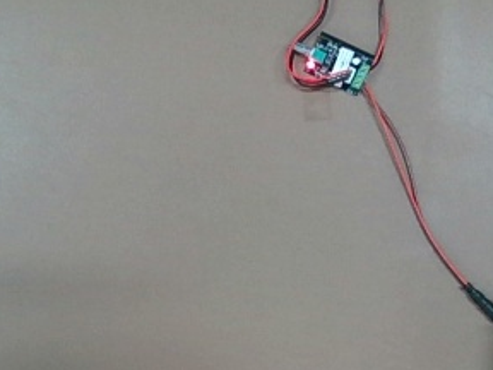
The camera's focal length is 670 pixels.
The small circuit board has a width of 4.9 centimetres.
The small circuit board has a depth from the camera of 54.1 centimetres.
